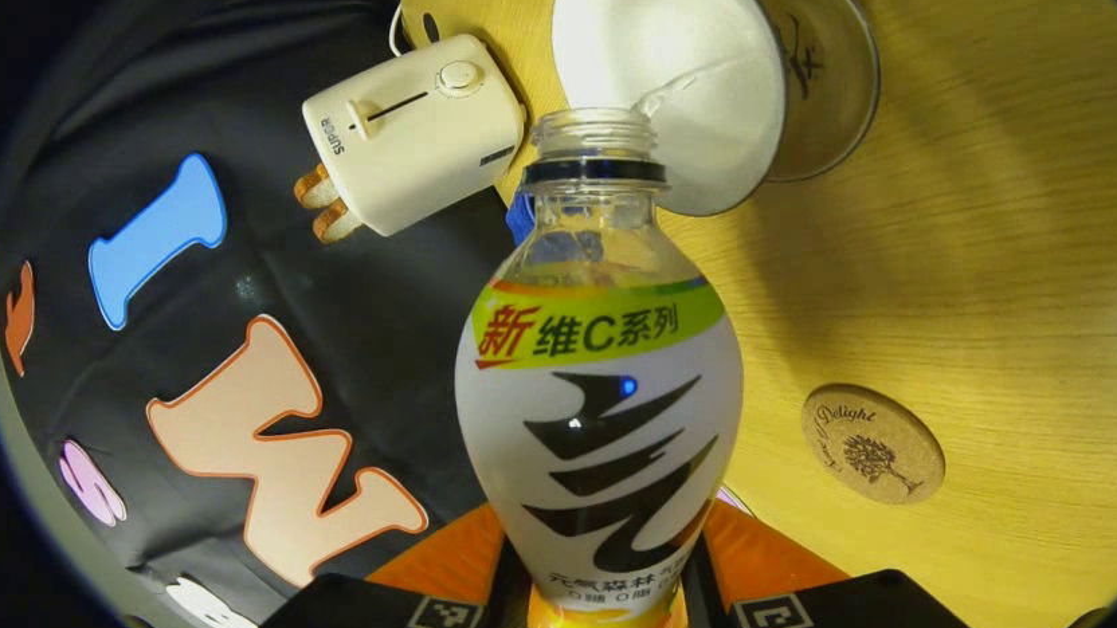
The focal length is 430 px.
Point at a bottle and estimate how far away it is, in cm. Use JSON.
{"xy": [599, 376], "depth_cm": 6.4}
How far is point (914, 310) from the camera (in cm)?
16.0
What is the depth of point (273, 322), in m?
0.461
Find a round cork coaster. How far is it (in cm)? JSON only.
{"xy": [873, 443], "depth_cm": 22.7}
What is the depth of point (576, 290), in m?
0.072
